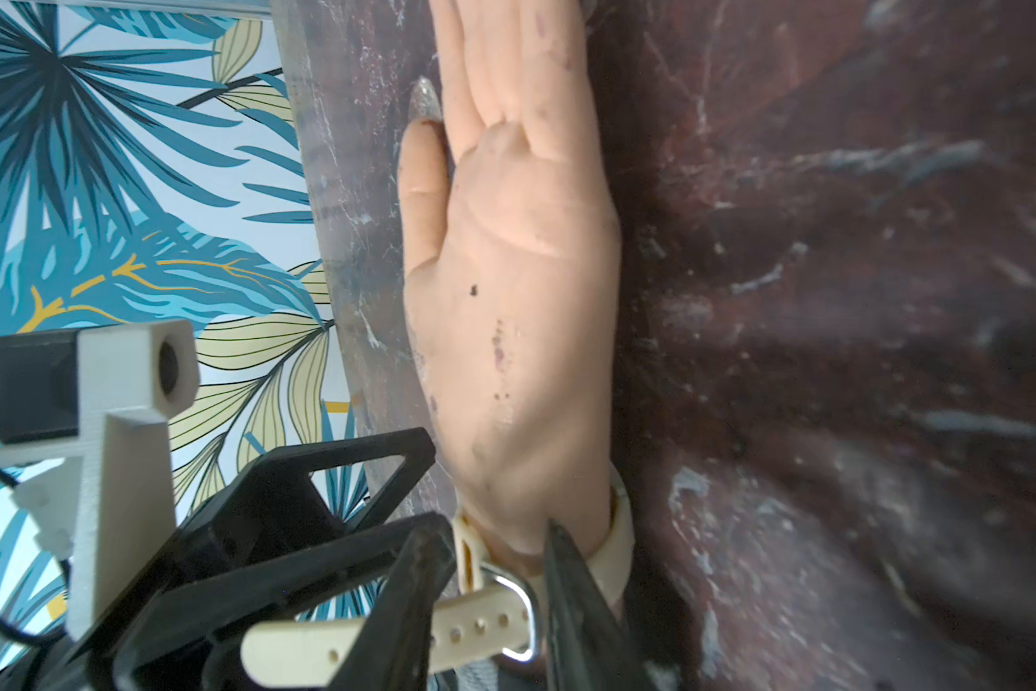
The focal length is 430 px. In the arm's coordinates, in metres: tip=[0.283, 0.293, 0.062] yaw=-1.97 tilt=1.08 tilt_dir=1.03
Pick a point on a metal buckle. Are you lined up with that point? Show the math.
Metal buckle: at (530, 596)
Going straight down, the gripper lands at: (525, 530)
Gap right in the picture ≈ 0.006 m
Gap up in the picture ≈ -0.012 m
Picture right, in the arm's axes = (cos(yaw), sin(yaw)) = (cos(-1.97), sin(-1.97)) = (-0.389, -0.921)
Picture up, in the arm's axes = (-sin(yaw), cos(yaw)) = (0.921, -0.389)
Move = gap right · picture right + gap up · picture up = 0.006 · (-0.389, -0.921) + (-0.012) · (0.921, -0.389) = (-0.013, -0.001) m
New position = tip + move = (0.283, 0.293) + (-0.013, -0.001) = (0.270, 0.292) m
Length of the move = √((-0.013)² + (-0.001)²) = 0.013 m
Lined up (within 0.02 m)? 0.013 < 0.02, so yes
